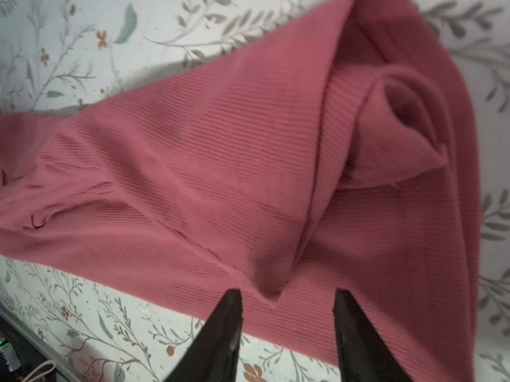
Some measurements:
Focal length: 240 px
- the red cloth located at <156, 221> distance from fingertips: 83 mm
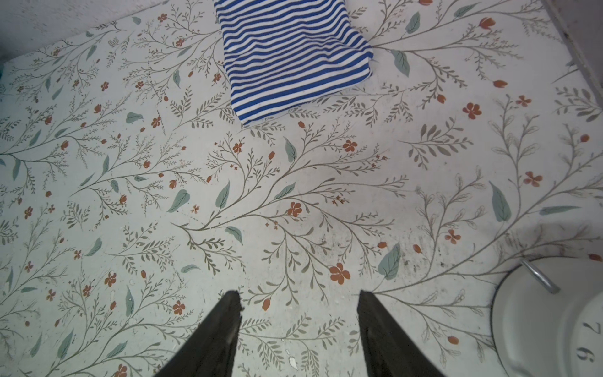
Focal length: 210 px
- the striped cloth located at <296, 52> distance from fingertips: 260 mm
